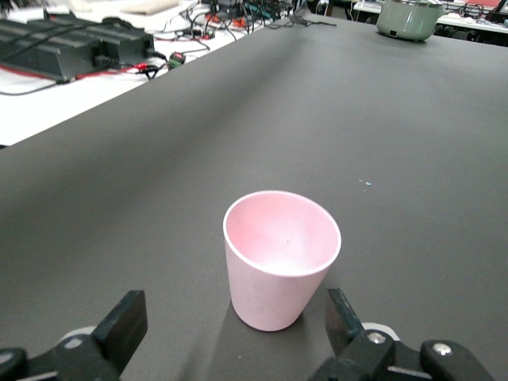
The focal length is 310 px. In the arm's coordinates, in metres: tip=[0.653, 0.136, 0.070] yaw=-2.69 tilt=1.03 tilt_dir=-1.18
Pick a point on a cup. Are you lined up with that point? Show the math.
Cup: pixel (279, 254)
Spot straight below the gripper: (233, 367)
Gap right in the picture ≈ 0.031 m
Gap up in the picture ≈ 0.071 m
Picture right, in the arm's axes = (cos(yaw), sin(yaw)) = (cos(-2.69), sin(-2.69)) = (-0.900, -0.436)
Picture up, in the arm's axes = (-sin(yaw), cos(yaw)) = (0.436, -0.900)
Move = gap right × picture right + gap up × picture up = 0.031 × (-0.900, -0.436) + 0.071 × (0.436, -0.900) = (0.003, -0.077) m
New position = tip + move = (0.653, 0.136) + (0.003, -0.077) = (0.656, 0.059) m
Length of the move = √(0.003² + (-0.077)²) = 0.077 m
Lined up (within 0.02 m)? 0.077 ≥ 0.02, so no
